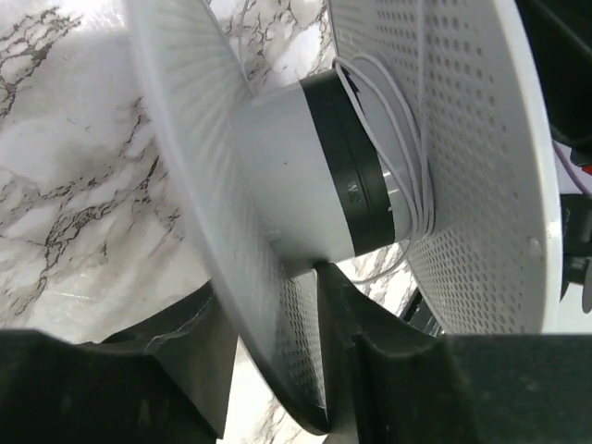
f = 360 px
After a 1 cm push forward along its pointing axis, is the end effector still shy of the marble at pixel (97, 256)? Write 1 for yes and 0 for no.
1
Lateral offset, tool tip to the marble at pixel (97, 256) in cm? Round it.
Left 10 cm
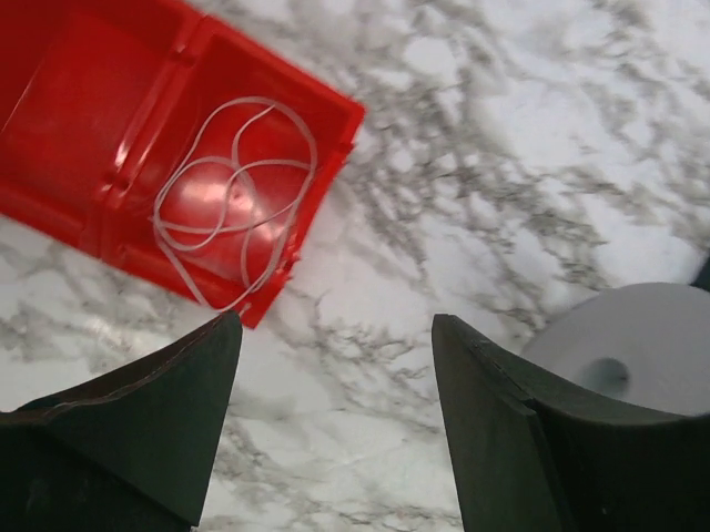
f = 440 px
After a 44 cm push forward along its pointing axis, is the end effector still shy of the marble at pixel (524, 177)? Write 1 for yes and 0 for no.
0
Lateral offset, tool tip to the marble at pixel (524, 177) in cm? Round it.
Right 17 cm
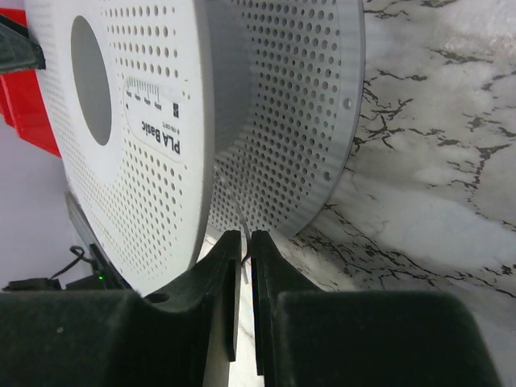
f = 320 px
Lateral offset, tool tip to the marble at pixel (418, 215) in cm? Round it.
Right 6 cm
